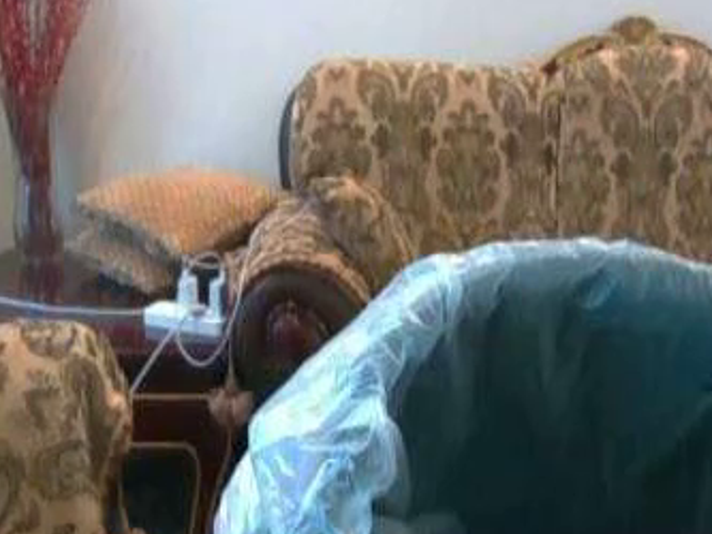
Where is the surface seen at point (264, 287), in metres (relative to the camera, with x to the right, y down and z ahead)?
(-0.193, 0.032, 1.438)

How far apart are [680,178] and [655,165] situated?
0.076 meters

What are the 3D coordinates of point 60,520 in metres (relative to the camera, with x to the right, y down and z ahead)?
(-0.400, 0.256, 0.883)

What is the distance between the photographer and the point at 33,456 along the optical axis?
0.889 meters

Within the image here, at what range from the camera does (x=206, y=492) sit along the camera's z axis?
1.582 meters

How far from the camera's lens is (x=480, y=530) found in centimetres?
25.7

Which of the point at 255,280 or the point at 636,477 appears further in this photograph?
the point at 255,280

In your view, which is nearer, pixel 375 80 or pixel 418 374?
pixel 418 374

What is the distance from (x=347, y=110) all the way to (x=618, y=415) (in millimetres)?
1801

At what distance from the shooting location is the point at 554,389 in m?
0.248

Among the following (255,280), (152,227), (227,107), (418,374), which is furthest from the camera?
(227,107)

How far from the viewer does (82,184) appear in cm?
225.8

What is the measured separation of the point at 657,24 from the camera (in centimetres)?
233.7

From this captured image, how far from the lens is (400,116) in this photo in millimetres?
2026

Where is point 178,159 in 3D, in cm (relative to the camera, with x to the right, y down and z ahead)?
(-58.7, -26.6, 227.5)

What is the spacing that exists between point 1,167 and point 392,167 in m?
1.317

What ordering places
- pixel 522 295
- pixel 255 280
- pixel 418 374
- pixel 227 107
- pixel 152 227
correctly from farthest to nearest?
pixel 227 107 > pixel 152 227 > pixel 255 280 > pixel 522 295 > pixel 418 374

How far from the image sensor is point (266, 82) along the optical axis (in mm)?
2265

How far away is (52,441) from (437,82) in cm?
143.2

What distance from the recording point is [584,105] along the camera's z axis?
2092mm

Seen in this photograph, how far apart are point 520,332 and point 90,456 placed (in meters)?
0.828

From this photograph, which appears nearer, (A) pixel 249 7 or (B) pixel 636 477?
(B) pixel 636 477

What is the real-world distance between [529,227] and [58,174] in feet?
4.902
